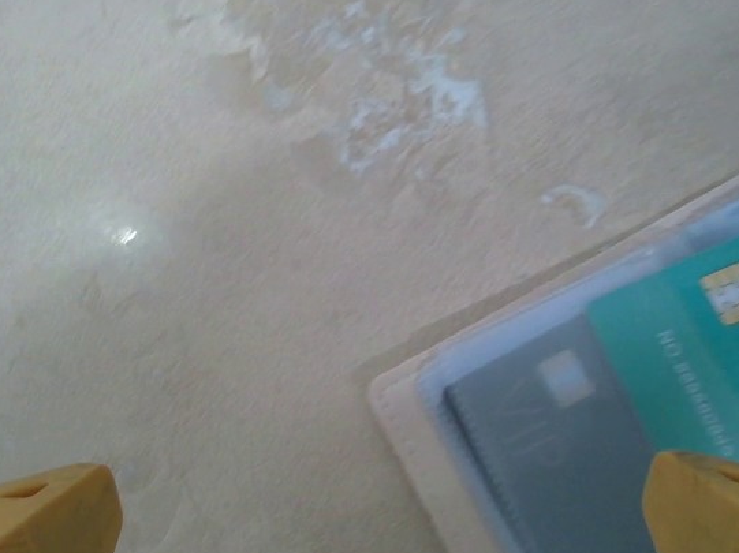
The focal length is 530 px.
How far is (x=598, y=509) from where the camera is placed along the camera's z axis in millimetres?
114

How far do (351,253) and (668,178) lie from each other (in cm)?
8.0

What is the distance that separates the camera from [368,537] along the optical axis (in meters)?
0.132

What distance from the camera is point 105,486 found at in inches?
3.59

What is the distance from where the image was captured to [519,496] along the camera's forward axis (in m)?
0.121

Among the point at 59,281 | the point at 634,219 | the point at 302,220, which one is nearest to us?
the point at 634,219

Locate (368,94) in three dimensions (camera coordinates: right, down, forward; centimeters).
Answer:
(0.0, -5.1, 15.2)

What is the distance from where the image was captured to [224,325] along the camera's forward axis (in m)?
0.152

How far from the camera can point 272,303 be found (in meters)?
0.149

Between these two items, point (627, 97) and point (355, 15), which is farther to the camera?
point (355, 15)

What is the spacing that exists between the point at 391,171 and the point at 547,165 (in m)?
0.041

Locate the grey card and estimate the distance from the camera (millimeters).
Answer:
(568, 467), 118 millimeters

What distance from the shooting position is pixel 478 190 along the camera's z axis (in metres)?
0.138

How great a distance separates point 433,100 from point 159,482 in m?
0.132

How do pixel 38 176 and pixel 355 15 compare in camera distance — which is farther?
pixel 38 176

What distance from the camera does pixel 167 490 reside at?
149 mm

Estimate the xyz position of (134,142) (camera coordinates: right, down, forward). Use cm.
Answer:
(-7.6, -4.3, 17.2)
